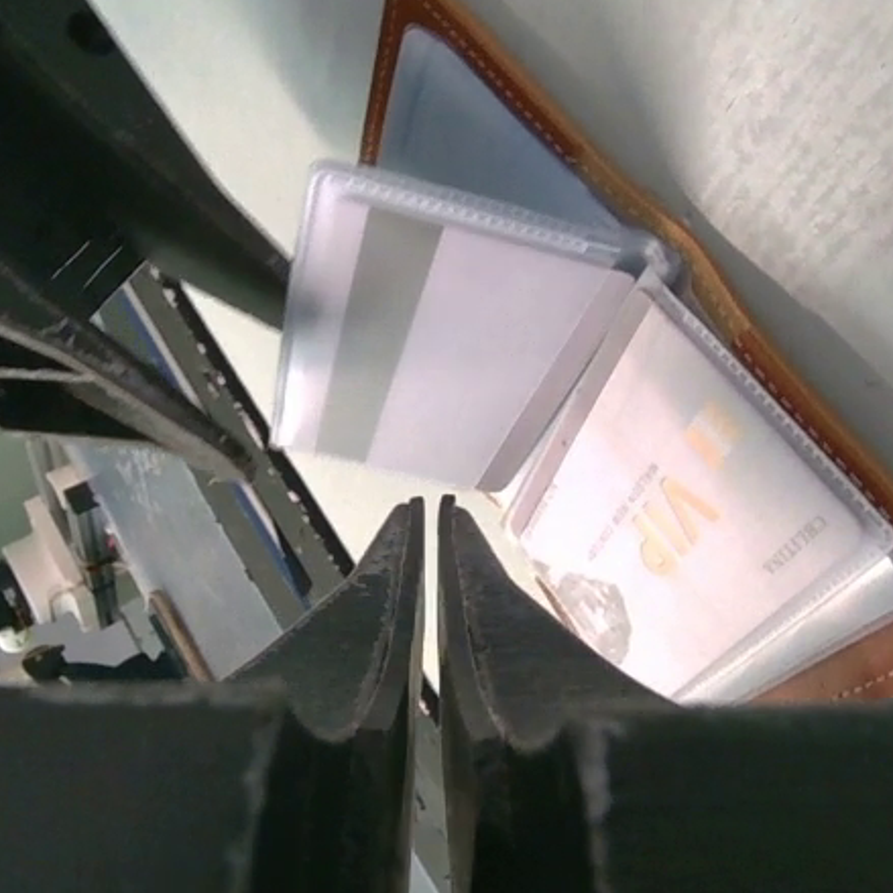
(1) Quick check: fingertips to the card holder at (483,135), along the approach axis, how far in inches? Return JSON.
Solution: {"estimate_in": 2.5}
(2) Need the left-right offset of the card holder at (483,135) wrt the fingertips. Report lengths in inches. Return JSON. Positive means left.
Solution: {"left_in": -0.4}
